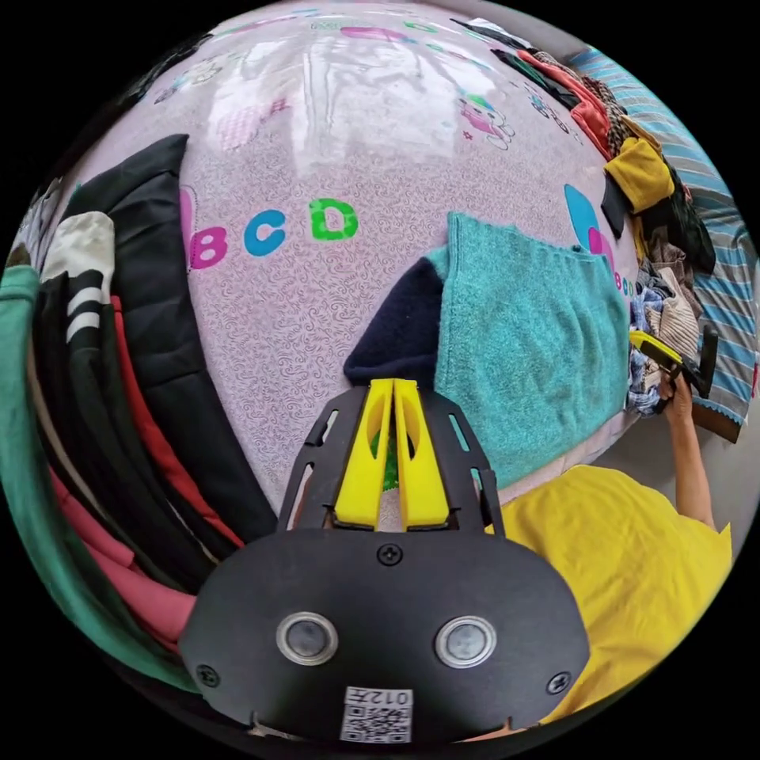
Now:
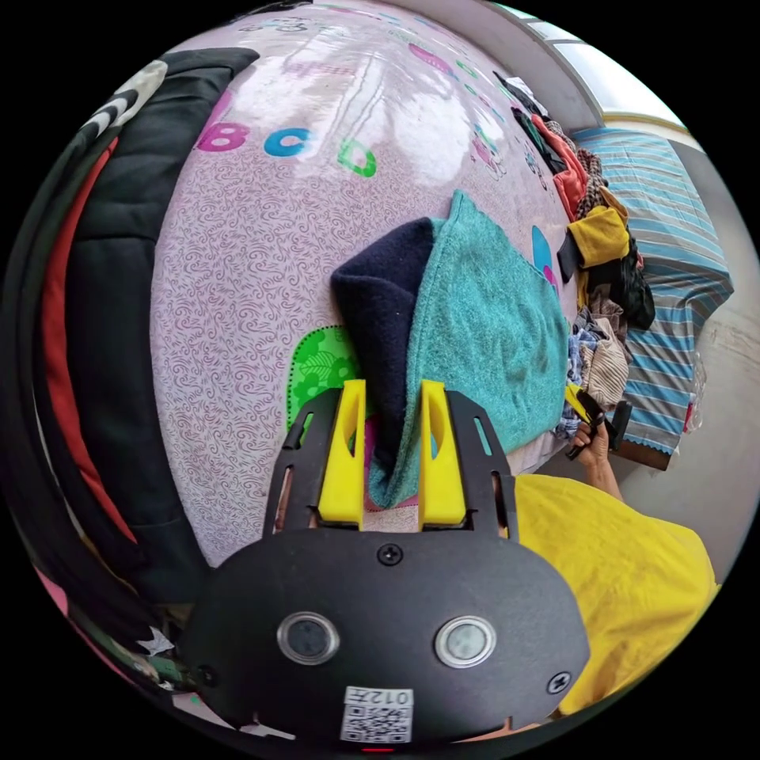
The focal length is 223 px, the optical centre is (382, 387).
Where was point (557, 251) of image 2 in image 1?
[600, 203]
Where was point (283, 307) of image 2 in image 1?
[316, 396]
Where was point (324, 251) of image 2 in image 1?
[333, 338]
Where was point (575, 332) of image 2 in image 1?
[638, 292]
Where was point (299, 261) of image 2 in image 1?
[316, 357]
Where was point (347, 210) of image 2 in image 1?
[342, 288]
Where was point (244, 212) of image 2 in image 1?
[259, 324]
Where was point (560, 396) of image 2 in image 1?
[621, 382]
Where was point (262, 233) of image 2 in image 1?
[279, 342]
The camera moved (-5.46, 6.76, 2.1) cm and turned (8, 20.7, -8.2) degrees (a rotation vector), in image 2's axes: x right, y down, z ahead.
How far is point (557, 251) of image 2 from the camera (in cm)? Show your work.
Same point in image 1: (600, 203)
Lens distortion: too large to triangulate
Depth ≈ 39.5 cm
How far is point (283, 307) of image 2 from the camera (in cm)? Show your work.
Same point in image 1: (316, 396)
Lens distortion: too large to triangulate
Depth ≈ 12.6 cm
